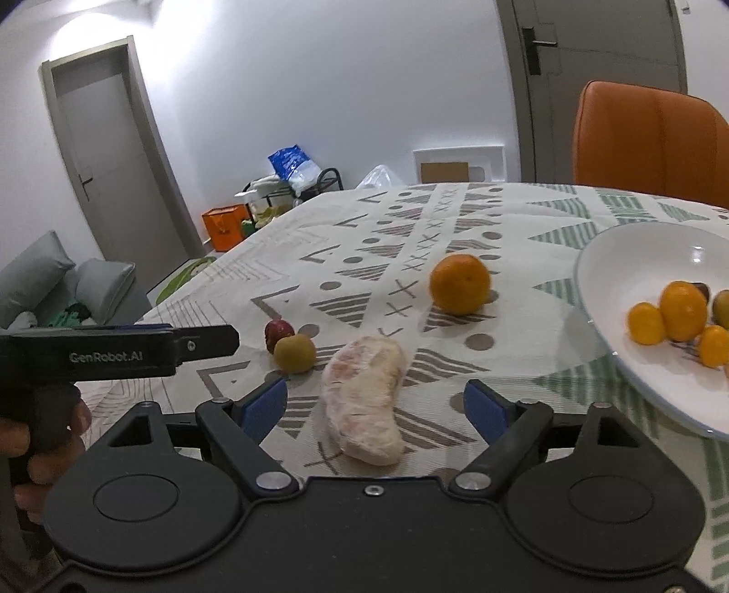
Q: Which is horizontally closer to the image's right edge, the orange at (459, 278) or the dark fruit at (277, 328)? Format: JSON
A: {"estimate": "the orange"}
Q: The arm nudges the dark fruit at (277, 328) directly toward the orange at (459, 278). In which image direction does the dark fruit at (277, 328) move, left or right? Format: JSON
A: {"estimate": "right"}
